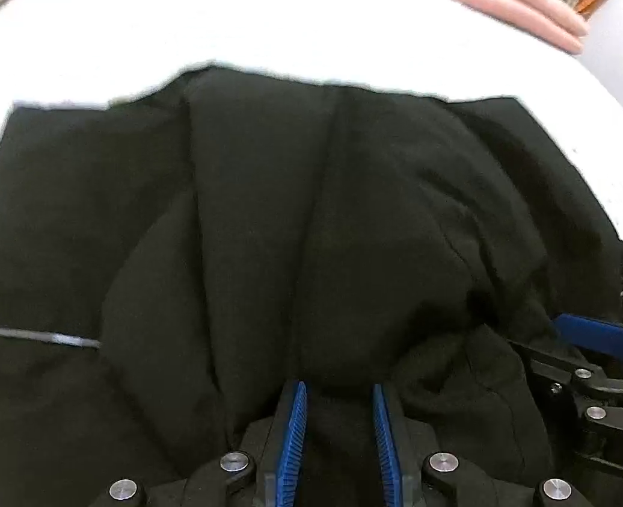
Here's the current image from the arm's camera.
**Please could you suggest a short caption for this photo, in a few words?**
Gripper over dark rumpled fabric

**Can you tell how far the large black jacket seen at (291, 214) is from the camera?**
Around 14.3cm.

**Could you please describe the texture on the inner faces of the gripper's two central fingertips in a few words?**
Fine parallel ridges

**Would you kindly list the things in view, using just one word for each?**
Gripper, garment, sheet, bedding

